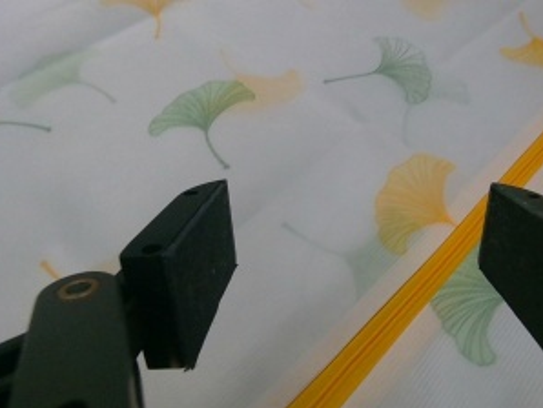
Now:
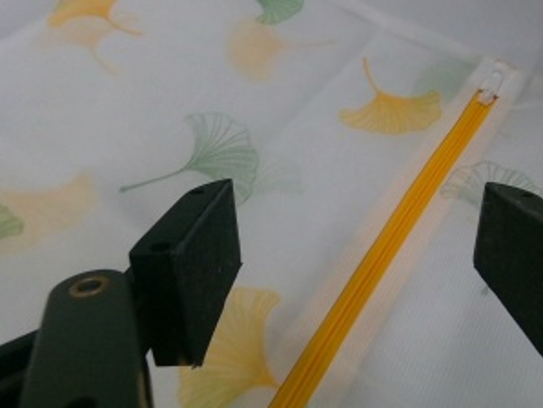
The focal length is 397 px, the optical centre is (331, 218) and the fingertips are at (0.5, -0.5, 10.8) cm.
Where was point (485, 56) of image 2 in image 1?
out of view
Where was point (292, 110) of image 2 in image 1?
[459, 43]
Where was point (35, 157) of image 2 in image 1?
[259, 54]
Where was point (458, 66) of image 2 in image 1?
out of view
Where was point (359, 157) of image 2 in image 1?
[518, 82]
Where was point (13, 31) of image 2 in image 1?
out of view
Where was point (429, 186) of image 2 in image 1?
out of view
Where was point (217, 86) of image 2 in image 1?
[397, 20]
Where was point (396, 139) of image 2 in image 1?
out of view
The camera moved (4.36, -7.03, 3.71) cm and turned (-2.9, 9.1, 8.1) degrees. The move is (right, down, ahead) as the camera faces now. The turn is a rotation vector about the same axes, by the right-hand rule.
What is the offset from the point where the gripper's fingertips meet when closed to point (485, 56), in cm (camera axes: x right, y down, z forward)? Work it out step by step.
Same point in image 1: out of view, so can't triangulate
Depth ≈ 23.9 cm
Right of the camera ≈ 9.3 cm
Down from the camera ≈ -9.9 cm
From the fingertips = (right, down, depth) − fingertips = (9.3, -9.9, 23.9) − (0.5, -0.5, 10.8) = (8.8, -9.4, 13.1) cm
Is that point where the fingertips would close? no
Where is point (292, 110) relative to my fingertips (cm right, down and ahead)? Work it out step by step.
Same point in image 1: (459, 43)
Lens distortion: small
Corrected for the turn = (459, 43) rotated by (2.9, -9.1, -8.1) degrees = (368, 13)
Disparity in y = 13 − 110 = -97 px
Pixels from centre = 13 − 218 = -205 px
Depth = (focal length × move down − pixels from centre × move ahead) ÷ disparity = (397 × (-7.03) − (-205) × 3.71) ÷ (-97) = (-2790.91 − (-760.55)) ÷ (-97) = -2030.36 ÷ (-97) = 20.9 cm
Right of the camera = (x − centre x) × depth ÷ focal length = (292 − 331) × 20.9 ÷ 397 = -2.1 cm
Down from the camera = (y − centre y) × depth ÷ focal length = (110 − 218) × 20.9 ÷ 397 = -5.7 cm
From the fingertips = (right, down, depth) − fingertips = (-2.1, -5.7, 20.9) − (0.5, -0.5, 10.8) = (-2.6, -5.2, 10.1) cm
Is that point where the fingertips would close? no
